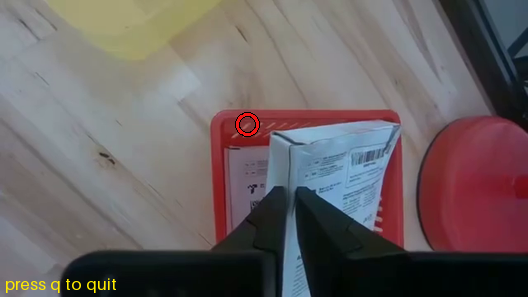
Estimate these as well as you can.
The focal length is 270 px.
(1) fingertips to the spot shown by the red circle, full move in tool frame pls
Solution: Left by 2.0 centimeters; up by 2.0 centimeters; forward by 3.6 centimeters.
